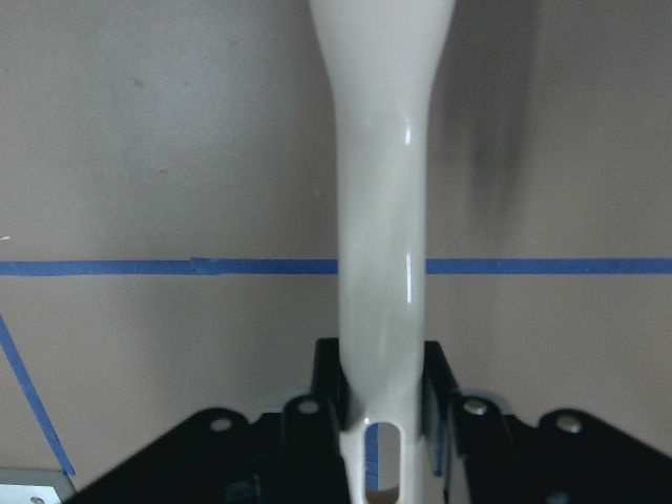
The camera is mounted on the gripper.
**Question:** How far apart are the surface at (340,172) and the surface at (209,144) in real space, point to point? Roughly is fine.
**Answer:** 14 centimetres

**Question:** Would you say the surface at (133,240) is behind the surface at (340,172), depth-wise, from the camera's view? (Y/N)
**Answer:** Y

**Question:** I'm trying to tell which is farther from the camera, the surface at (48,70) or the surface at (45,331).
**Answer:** the surface at (45,331)

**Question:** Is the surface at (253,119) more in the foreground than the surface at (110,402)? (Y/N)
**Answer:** Y

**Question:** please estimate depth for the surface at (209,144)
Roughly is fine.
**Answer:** 25 centimetres

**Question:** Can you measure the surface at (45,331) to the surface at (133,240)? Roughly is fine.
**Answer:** 10 centimetres

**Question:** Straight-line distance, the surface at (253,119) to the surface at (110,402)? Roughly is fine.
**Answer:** 24 centimetres

